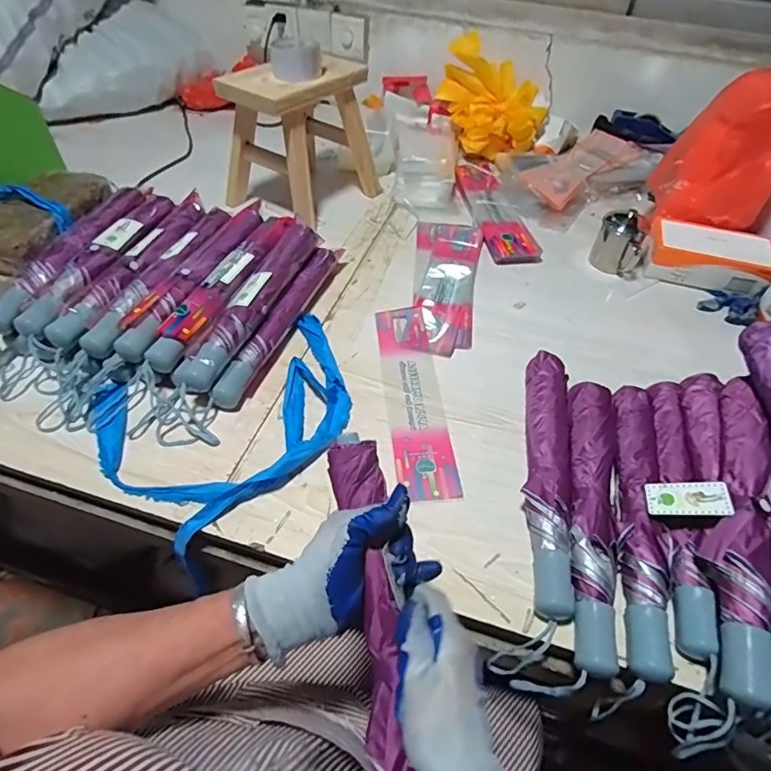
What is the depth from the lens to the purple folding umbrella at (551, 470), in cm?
56.7
